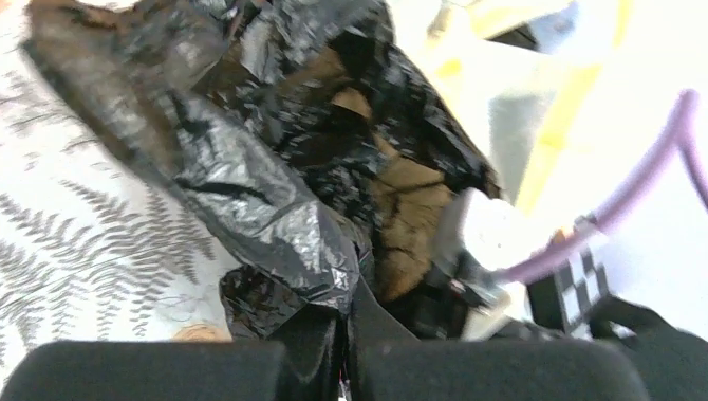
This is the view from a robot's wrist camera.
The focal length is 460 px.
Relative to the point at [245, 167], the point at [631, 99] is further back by 30.8 centimetres.
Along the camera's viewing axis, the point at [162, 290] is 27.4 centimetres out.
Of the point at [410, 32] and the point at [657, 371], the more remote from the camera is the point at [410, 32].
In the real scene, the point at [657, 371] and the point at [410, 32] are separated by 29.5 centimetres, point to point.
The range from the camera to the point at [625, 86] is 42.5 centimetres.
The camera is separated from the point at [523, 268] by 20.0 centimetres.
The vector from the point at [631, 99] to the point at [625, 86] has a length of 1.6 centimetres.
